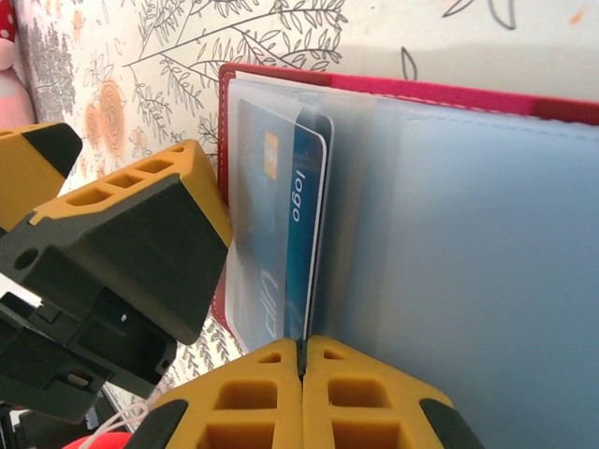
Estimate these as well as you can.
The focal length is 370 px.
The range from the camera to the card holder @ (374, 89) is 0.089 m.
The distance separating the thin blue credit card @ (304, 225) and the card holder @ (374, 89) is roughly 0.040 m.
Taking depth into account, the spot at pixel (369, 145) and the spot at pixel (46, 261) are 0.080 m apart.
The distance between the lens and the thin blue credit card @ (304, 225) is 0.103 m.
The direct distance between the spot at pixel (272, 366) and the spot at pixel (500, 348) works out to 0.047 m.
From the viewpoint of this photo, the spot at pixel (500, 348) is 0.074 m away.
